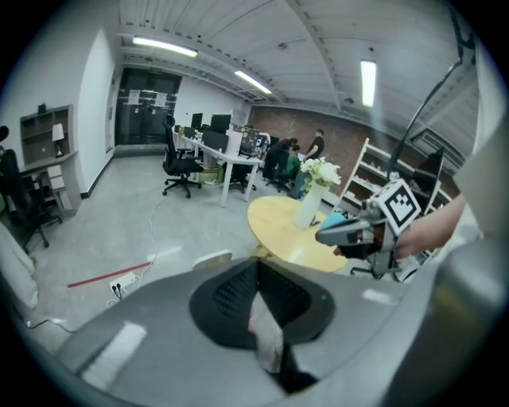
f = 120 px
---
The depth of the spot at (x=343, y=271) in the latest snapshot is 1196 mm.
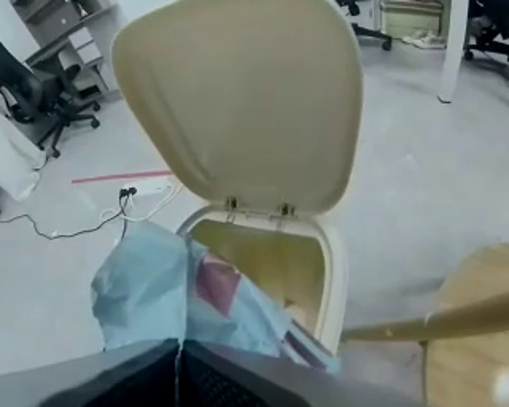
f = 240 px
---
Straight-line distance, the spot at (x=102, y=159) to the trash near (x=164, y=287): 1373 mm.
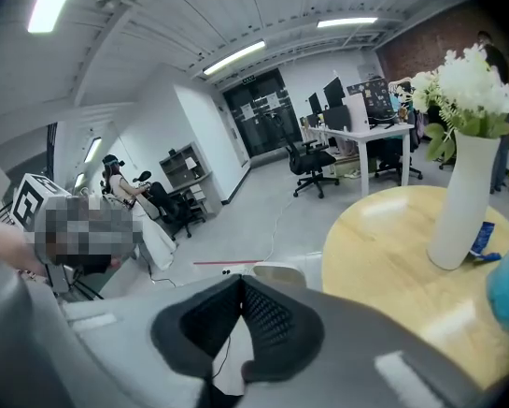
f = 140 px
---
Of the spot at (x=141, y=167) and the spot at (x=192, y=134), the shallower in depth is the spot at (x=192, y=134).
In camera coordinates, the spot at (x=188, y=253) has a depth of 1721 mm.
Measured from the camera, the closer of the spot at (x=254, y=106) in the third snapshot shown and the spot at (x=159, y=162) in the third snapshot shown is the spot at (x=159, y=162) in the third snapshot shown.
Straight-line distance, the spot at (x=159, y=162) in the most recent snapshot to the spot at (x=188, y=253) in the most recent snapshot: 1872 mm.
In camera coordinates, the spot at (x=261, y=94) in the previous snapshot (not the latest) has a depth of 160 mm.
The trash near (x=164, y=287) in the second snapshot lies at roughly 125 mm from the camera.
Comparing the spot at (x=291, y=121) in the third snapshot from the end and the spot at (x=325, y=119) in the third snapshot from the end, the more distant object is the spot at (x=291, y=121) in the third snapshot from the end.
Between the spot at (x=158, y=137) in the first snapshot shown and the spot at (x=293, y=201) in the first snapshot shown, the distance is 4595 mm.
